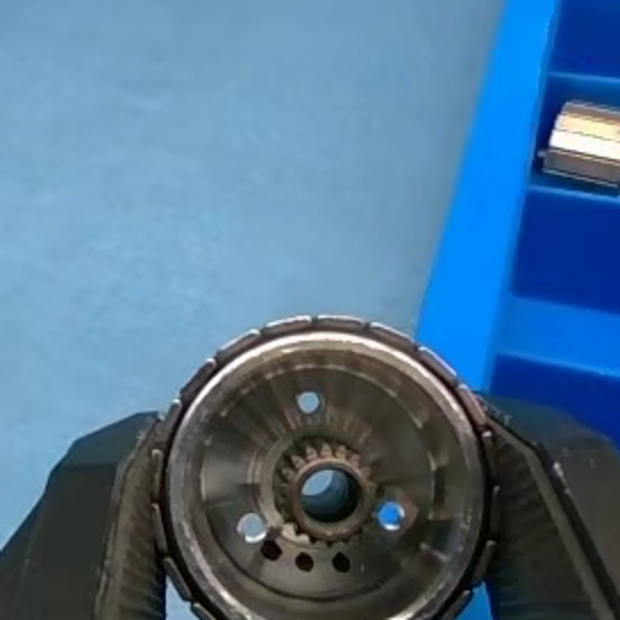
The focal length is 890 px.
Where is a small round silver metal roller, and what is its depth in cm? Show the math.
Location: (387, 480)
Edge pixels: (160, 495), (489, 495)
Size in the image = 489 - 160 = 329 px
Actual size: about 3.3 cm
Depth = focal length * actual size / size in the image = 890 * 3.3 / 329 = 8.9 cm
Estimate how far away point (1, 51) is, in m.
0.345
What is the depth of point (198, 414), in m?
0.092
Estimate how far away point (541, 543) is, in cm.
7.5
